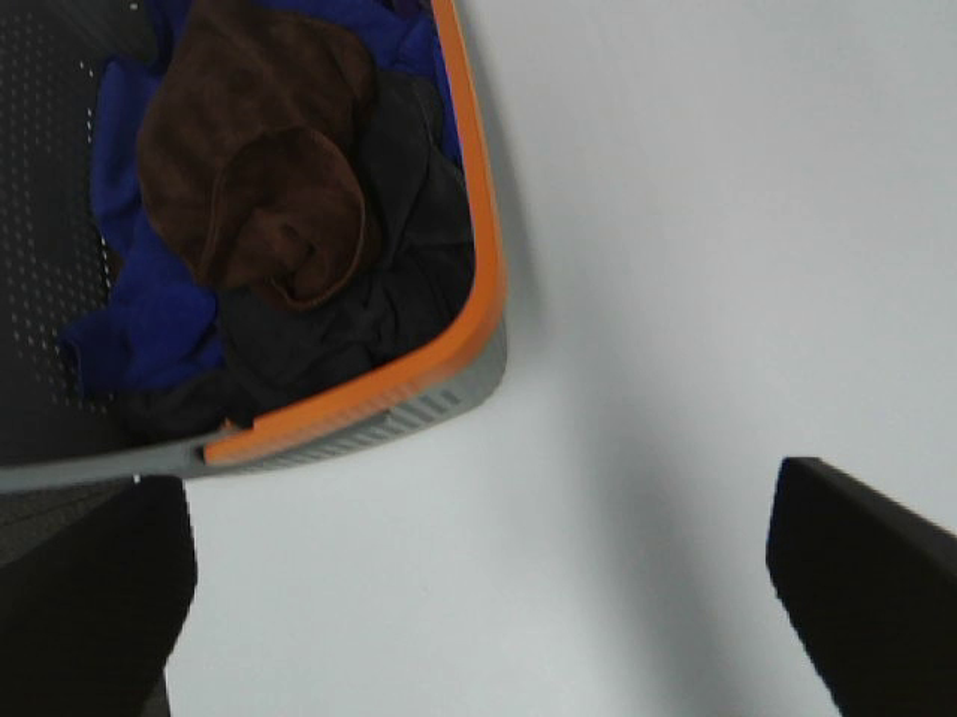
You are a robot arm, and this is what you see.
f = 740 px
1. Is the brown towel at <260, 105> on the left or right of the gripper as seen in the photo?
left
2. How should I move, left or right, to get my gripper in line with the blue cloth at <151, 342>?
left
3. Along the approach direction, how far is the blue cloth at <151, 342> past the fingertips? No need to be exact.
roughly 313 mm
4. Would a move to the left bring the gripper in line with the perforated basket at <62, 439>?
yes
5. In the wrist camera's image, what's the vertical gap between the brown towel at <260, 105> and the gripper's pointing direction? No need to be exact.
up by 38 mm
